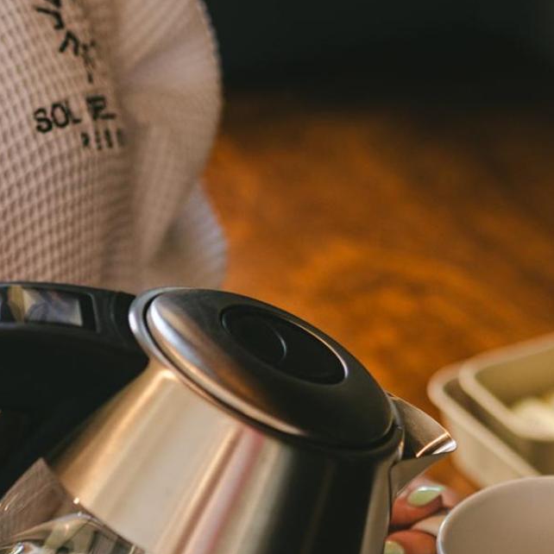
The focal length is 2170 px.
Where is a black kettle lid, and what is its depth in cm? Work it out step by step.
Location: (263, 364)
Opposite edges: (134, 304), (390, 428)
Apparent size = sqrt((390 - 134)**2 + (428 - 304)**2) = 284 px
Real size ~ 9.3 cm
Distance = focal length * real size / apparent size = 2170 * 9.3 / 284 = 71.1 cm
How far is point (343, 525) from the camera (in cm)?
70.6
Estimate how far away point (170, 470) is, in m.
0.695
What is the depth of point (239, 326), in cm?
71.1
